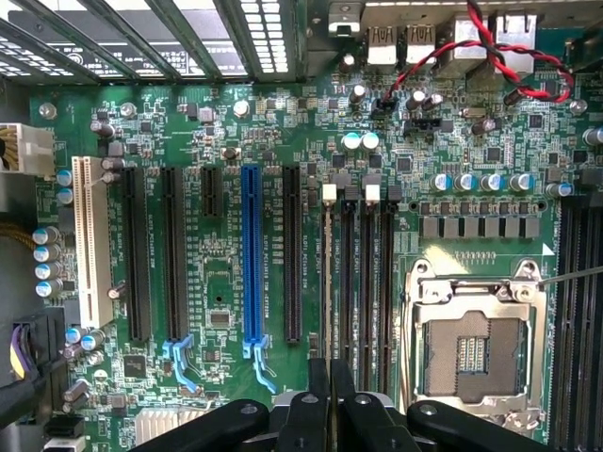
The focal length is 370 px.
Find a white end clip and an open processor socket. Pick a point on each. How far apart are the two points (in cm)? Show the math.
White end clip: at (328, 193), depth ≈ 17.5 cm
Open processor socket: at (470, 352), depth ≈ 19.8 cm
Offset in the image plane ≈ 11.4 cm
Depth offset = 19.8 - 17.5 = 2.3 cm
Straight-line distance = √(offset in the image plane² + depth offset²) = √(11.4² + 2.3²) = 11.6 cm
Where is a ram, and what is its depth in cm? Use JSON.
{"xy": [326, 283], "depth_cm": 19.6}
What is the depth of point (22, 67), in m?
0.166
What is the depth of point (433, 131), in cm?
18.3
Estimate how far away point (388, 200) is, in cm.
17.8
